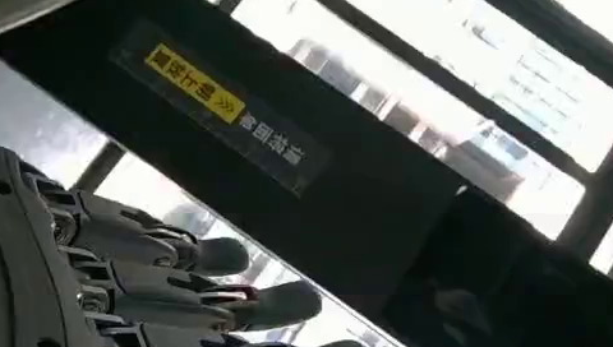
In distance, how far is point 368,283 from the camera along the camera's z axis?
471 mm

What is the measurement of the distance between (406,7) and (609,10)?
0.99 meters

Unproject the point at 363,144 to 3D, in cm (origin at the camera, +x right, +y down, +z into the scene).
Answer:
(5.0, -2.5, 49.6)

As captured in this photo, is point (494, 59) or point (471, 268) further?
point (494, 59)

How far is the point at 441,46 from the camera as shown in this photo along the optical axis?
277.6 centimetres

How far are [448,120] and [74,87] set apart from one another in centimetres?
243.1

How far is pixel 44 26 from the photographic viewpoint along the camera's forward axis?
1.604ft

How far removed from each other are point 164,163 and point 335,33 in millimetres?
2434

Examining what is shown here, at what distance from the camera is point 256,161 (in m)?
0.48

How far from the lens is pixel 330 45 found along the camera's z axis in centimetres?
278.3

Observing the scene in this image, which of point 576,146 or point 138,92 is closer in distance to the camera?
point 138,92

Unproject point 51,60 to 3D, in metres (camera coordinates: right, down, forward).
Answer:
(-0.227, -0.101, 0.484)

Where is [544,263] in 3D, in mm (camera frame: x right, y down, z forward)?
(209, 79, 490)

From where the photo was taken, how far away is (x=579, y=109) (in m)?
2.71

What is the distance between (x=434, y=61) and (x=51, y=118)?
91.09 inches

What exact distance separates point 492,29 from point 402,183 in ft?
8.37

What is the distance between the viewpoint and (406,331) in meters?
0.47

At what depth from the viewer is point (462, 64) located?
9.060ft

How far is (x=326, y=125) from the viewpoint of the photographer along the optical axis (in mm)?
496

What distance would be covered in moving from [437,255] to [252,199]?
16.8 centimetres
